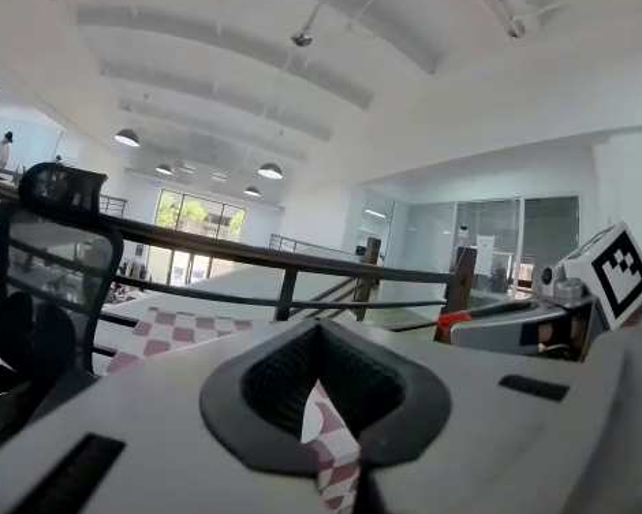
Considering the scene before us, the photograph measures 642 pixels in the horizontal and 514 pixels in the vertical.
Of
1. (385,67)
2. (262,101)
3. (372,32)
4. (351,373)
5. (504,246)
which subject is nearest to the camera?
(351,373)

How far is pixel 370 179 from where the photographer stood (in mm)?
2968

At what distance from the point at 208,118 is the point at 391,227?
5102 millimetres

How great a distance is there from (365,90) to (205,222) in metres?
5.222

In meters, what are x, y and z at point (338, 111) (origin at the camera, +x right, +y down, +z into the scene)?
(0.348, -2.800, 3.369)

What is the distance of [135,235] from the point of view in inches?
24.06

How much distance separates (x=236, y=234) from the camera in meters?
5.788

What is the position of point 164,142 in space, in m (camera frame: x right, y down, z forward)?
(-4.523, -3.100, 4.441)

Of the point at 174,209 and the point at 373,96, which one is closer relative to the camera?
the point at 373,96

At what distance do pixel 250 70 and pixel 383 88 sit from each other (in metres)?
2.280

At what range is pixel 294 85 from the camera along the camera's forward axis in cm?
280.2

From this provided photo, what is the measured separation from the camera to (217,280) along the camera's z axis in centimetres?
209.0

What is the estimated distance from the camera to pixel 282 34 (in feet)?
5.916

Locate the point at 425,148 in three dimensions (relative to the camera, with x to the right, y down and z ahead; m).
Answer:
(1.271, -1.260, 2.094)

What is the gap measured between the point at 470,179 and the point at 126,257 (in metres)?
9.151

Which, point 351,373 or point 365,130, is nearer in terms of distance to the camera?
point 351,373

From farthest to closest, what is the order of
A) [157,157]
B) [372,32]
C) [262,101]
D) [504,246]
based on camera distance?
[157,157] → [262,101] → [504,246] → [372,32]

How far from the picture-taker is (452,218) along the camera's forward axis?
3.637 metres

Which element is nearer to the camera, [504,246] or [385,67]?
[385,67]

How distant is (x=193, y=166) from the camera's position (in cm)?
499.4

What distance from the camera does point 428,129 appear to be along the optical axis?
2041 millimetres

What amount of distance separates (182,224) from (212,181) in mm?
1553

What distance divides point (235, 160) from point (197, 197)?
1553 millimetres
